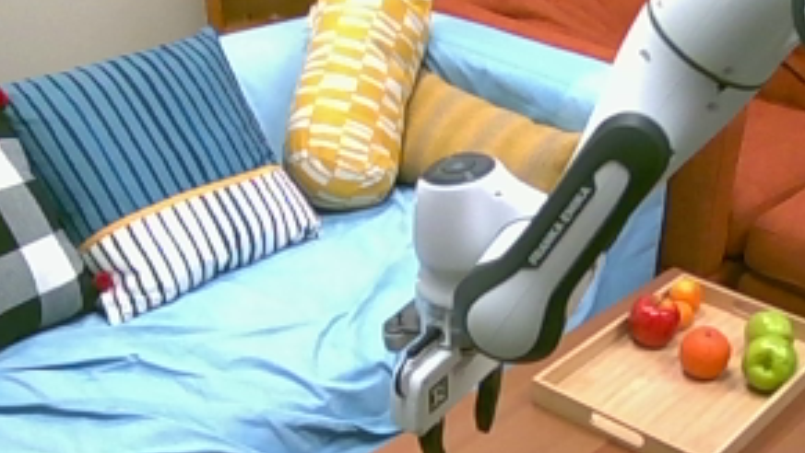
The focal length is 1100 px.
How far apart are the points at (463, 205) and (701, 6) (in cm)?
28.9
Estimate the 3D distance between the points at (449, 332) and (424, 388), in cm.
6.0
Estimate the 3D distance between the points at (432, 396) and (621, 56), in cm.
38.6
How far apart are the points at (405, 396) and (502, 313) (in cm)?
18.5
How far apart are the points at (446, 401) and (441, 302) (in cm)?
11.3
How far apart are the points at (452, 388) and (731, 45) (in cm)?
45.6
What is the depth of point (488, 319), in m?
0.93
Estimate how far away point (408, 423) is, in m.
1.08
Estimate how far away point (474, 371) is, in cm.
113.9
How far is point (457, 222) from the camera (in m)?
0.99
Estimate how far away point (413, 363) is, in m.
1.05
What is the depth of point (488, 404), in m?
1.22
